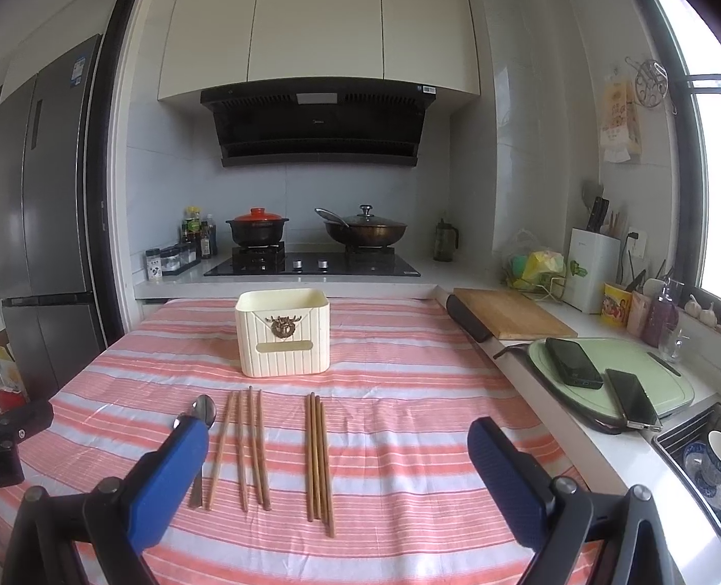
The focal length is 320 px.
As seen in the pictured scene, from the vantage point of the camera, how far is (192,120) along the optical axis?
4.042 ft

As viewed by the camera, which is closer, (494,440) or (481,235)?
(494,440)

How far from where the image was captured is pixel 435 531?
0.245 meters

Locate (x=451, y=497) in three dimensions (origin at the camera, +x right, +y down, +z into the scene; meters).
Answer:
(0.109, 0.229, 0.293)

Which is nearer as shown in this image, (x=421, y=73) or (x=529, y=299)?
(x=529, y=299)

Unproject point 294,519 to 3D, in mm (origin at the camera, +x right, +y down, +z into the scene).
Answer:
(-65, 231, 255)

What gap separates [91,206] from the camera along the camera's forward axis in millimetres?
734

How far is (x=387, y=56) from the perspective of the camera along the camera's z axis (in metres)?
0.946

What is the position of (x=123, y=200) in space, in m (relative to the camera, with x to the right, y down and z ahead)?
(-0.771, -0.332, 0.798)

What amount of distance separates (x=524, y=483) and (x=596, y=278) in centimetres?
97.0

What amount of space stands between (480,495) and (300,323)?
0.378m

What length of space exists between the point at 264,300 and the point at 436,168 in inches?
47.05

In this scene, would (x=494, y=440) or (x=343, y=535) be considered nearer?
(x=494, y=440)

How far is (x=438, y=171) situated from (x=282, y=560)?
1.572 meters

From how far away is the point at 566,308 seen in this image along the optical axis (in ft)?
2.707

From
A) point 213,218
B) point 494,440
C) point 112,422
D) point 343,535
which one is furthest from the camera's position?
point 213,218

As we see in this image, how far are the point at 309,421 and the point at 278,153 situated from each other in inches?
47.90

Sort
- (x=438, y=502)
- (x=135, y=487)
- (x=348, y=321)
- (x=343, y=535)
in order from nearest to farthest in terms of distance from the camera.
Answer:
(x=135, y=487), (x=343, y=535), (x=438, y=502), (x=348, y=321)

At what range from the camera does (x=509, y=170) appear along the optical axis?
0.984 meters

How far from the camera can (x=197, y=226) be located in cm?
128.8

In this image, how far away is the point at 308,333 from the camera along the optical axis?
0.524 meters

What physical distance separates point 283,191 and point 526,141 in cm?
108.8

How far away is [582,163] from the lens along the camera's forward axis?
81.8 cm
